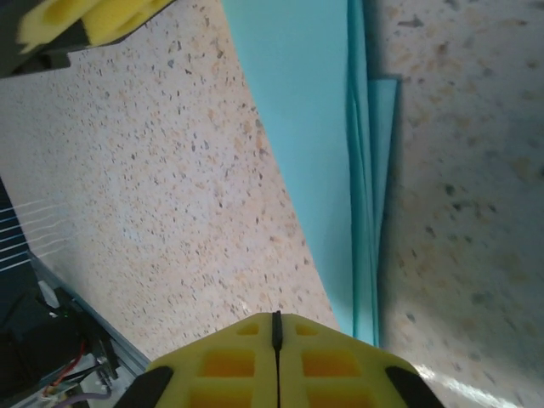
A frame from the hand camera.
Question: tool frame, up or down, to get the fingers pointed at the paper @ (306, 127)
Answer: up

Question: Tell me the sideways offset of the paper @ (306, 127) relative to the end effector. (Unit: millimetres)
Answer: right 8 millimeters

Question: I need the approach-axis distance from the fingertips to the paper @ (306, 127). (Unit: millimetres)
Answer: 27 millimeters

